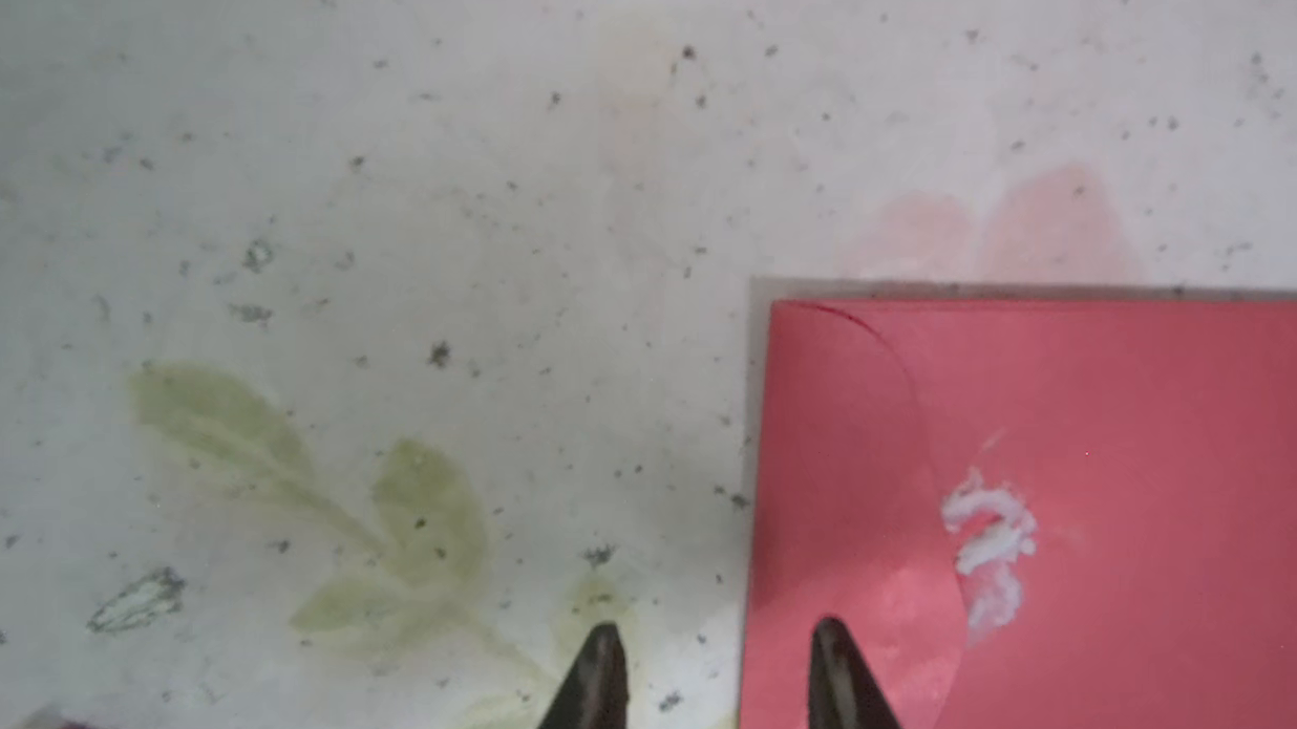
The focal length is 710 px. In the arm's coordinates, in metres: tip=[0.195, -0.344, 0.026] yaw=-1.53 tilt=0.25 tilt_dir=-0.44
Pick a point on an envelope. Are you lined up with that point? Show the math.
Envelope: pixel (1145, 579)
Spot straight below the gripper: (707, 582)
Offset right in the picture ≈ 0.073 m
Offset up in the picture ≈ -0.005 m
Picture right, in the arm's axes = (cos(yaw), sin(yaw)) = (cos(-1.53), sin(-1.53)) = (0.041, -0.999)
Picture up, in the arm's axes = (-sin(yaw), cos(yaw)) = (0.999, 0.041)
Move = offset right × picture right + offset up × picture up = 0.073 × (0.041, -0.999) + (-0.005) × (0.999, 0.041) = (-0.002, -0.073) m
New position = tip + move = (0.195, -0.344) + (-0.002, -0.073) = (0.193, -0.417) m
Distance to move = √((-0.002)² + (-0.073)²) = 0.073 m
Lined up (within 0.02 m)? 0.073 ≥ 0.02, so no
